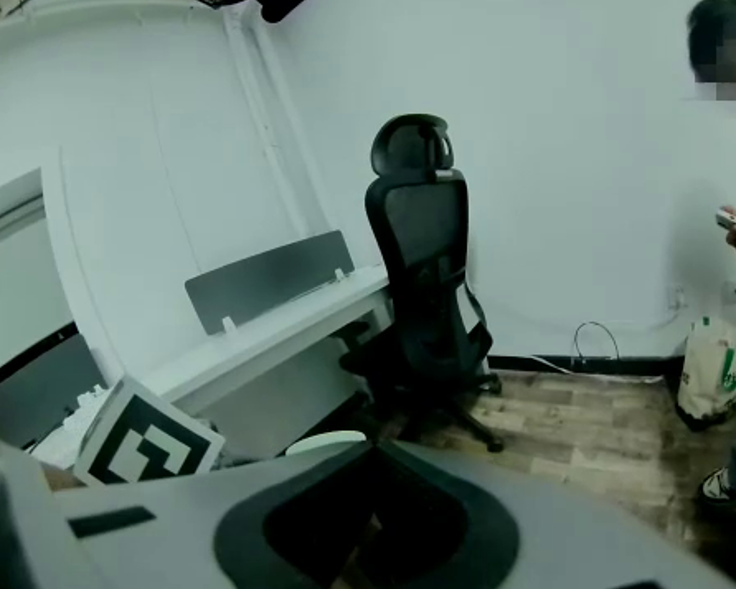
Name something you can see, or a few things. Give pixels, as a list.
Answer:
- cup [324, 441]

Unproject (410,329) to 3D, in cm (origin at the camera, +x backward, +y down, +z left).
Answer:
(-74.0, 10.3, -12.6)

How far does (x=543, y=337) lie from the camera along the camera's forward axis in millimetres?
1020

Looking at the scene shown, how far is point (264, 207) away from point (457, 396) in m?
1.392

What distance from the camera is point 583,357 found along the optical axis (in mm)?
901

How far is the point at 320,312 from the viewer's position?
0.574 meters

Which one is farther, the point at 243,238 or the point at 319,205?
the point at 319,205

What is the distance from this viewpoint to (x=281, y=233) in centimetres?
126.2

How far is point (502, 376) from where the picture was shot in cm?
118.3

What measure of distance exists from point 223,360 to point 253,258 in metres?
0.693

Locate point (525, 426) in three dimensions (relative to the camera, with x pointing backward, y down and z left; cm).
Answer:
(-82.2, 52.3, -63.8)

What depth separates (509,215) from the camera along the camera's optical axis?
96.2 centimetres

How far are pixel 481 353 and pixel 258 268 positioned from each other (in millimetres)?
955

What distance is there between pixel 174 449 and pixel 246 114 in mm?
1644

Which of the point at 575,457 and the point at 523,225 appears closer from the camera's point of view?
the point at 575,457

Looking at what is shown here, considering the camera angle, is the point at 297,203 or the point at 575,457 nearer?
the point at 575,457

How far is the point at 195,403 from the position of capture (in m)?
0.400

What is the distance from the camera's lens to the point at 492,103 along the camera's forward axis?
829mm
